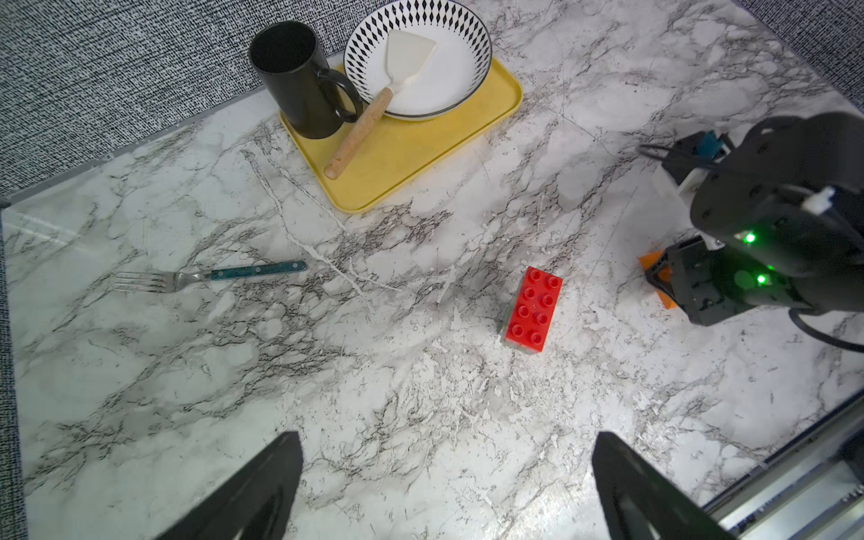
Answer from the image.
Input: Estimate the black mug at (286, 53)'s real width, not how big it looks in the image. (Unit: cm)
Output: 7.4 centimeters
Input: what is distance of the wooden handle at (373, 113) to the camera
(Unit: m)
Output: 0.343 meters
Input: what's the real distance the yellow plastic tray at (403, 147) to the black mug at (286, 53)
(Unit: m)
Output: 0.173 meters
